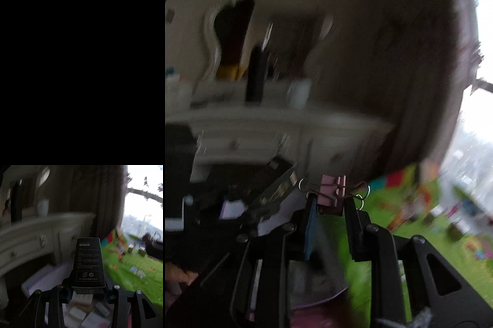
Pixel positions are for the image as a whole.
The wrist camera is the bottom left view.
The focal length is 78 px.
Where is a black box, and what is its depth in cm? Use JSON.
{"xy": [88, 264], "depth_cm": 9.8}
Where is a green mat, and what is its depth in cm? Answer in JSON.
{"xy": [139, 271], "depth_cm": 32.9}
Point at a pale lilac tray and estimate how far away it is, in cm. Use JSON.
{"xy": [41, 280], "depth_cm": 25.2}
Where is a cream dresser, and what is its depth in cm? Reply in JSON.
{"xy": [26, 235], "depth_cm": 26.5}
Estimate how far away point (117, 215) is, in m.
0.522
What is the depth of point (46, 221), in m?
0.291
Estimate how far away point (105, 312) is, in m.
0.234
